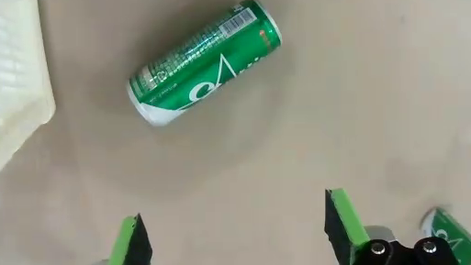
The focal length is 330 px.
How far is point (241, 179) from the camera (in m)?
0.360
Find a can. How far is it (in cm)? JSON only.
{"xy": [206, 62], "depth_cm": 26.0}
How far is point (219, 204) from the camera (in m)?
0.367
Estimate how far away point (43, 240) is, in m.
0.352
